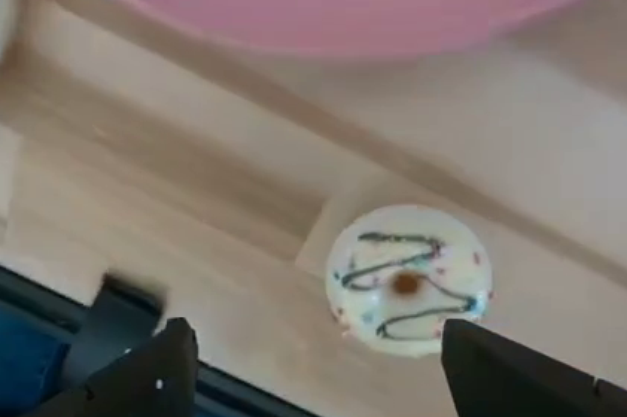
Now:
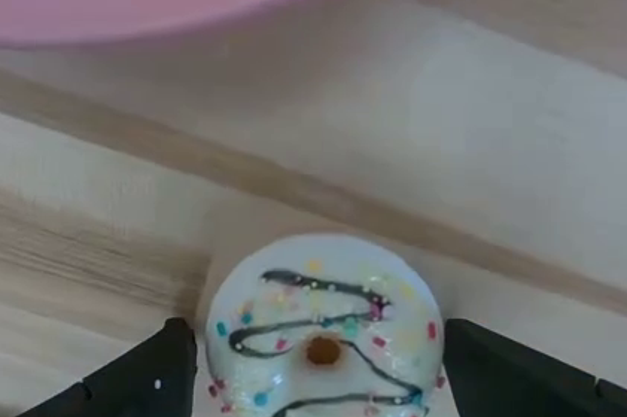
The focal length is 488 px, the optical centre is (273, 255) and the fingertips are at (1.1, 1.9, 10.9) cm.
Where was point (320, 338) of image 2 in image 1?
[402, 275]
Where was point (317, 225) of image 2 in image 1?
[405, 187]
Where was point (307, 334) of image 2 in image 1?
[392, 272]
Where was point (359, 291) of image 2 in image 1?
[423, 239]
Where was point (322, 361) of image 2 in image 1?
[405, 290]
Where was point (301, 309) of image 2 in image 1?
[386, 256]
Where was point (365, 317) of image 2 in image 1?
[429, 256]
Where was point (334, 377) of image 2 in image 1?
[415, 300]
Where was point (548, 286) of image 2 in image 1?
[555, 247]
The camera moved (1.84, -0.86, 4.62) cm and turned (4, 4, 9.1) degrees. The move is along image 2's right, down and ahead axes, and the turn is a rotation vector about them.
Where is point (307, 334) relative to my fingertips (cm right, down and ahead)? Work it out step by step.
Same point in image 1: (392, 272)
Lens distortion: small
With the camera's turn undone = (392, 272) rotated by (-4, -4, -9.1) degrees = (361, 289)
Parallax in x = 361 − 307 = 54 px
Pixels from centre = 361 − 273 = 88 px
Depth = (focal length × move right − pixels from centre × move ahead) / parallax = (488 × 1.84 − 88 × 4.62) / 54 = (897.92 − 406.56) / 54 = 491.36 / 54 = 9.1 cm
Right of the camera = (x − centre x) × depth / focal length = (307 − 273) × 9.1 / 488 = 0.6 cm
Down from the camera = (y − centre y) × depth / focal length = (334 − 255) × 9.1 / 488 = 1.5 cm
Offset = (right, down, depth) − fingertips = (0.6, 1.5, 9.1) − (1.1, 1.9, 10.9) = (-0.5, -0.4, -1.8) cm
Is that point where the fingertips would close? yes
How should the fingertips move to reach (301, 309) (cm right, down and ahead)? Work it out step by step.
Same point in image 1: (386, 256)
Lens distortion: small
With the camera's turn undone = (386, 256) rotated by (-4, -4, -9.1) degrees = (352, 275)
Parallax in x = 352 − 301 = 51 px
Pixels from centre = 352 − 273 = 79 px
Depth = (focal length × move right − pixels from centre × move ahead) / parallax = (488 × 1.84 − 79 × 4.62) / 51 = (897.92 − 364.98) / 51 = 532.94 / 51 = 10.4 cm
Right of the camera = (x − centre x) × depth / focal length = (301 − 273) × 10.4 / 488 = 0.6 cm
Down from the camera = (y − centre y) × depth / focal length = (309 − 255) × 10.4 / 488 = 1.2 cm
Offset = (right, down, depth) − fingertips = (0.6, 1.2, 10.4) − (1.1, 1.9, 10.9) = (-0.5, -0.7, -0.5) cm
Is that point where the fingertips would close? yes
